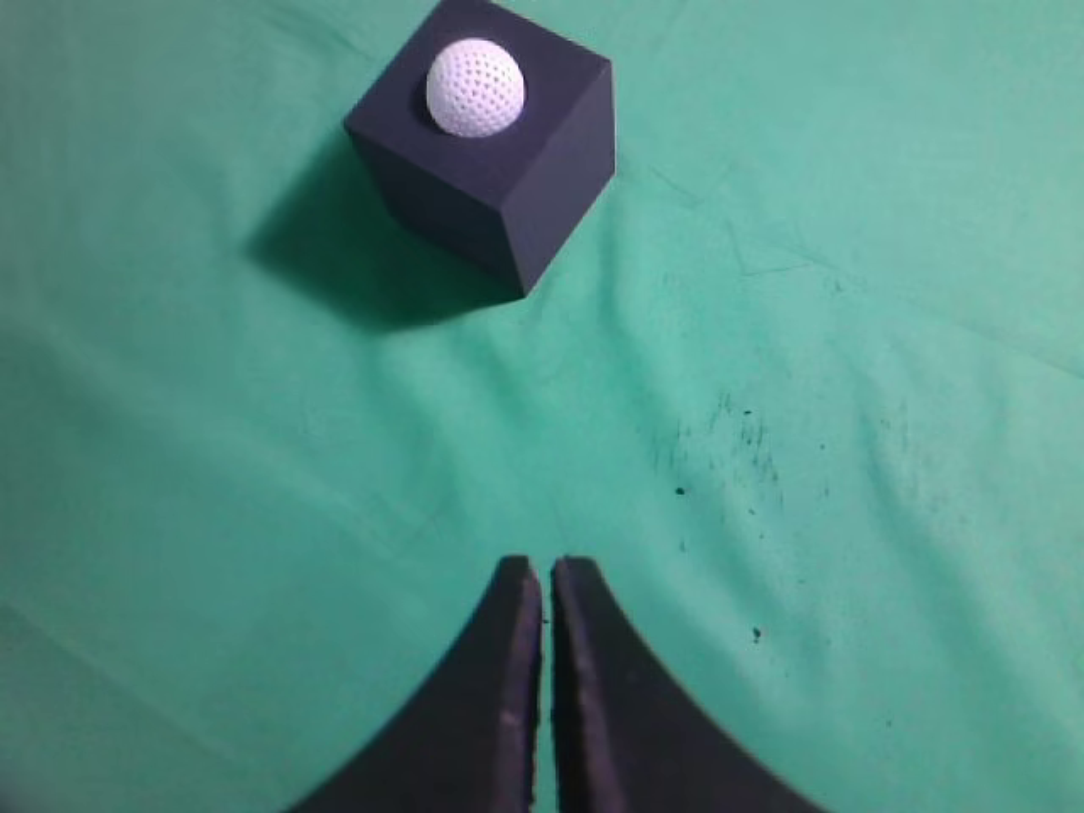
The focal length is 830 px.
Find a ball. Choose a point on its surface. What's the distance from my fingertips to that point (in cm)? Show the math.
Where the fingertips would meet: pixel (537, 550), depth ~ 12.1 cm
Ball: pixel (476, 87), depth ~ 33.1 cm
Ahead = object depth - fingertip depth = 33.1 - 12.1 = 21.0 cm
Right of the fingertips ~ -2.6 cm
Down from the fingertips ~ -14.0 cm
Distance = sqrt(ahead**2 + right**2 + down**2) = sqrt(21.0**2 + (-2.6)**2 + (-14.0)**2) = 25.4 cm
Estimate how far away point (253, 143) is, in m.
0.453
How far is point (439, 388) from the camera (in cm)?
39.5
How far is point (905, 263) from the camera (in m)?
0.394
